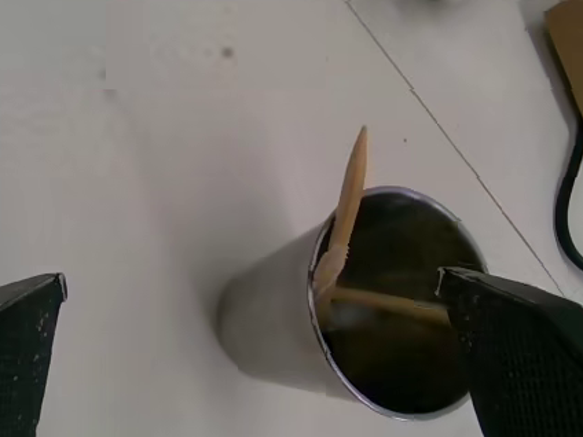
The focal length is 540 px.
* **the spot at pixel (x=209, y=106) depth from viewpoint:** 23.7 cm
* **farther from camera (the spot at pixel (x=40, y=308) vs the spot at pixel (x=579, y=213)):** The spot at pixel (x=579, y=213)
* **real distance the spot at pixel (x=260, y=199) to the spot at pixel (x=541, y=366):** 17.0 cm
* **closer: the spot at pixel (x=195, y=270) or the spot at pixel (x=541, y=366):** The spot at pixel (x=541, y=366)
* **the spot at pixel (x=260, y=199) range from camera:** 23.7 cm
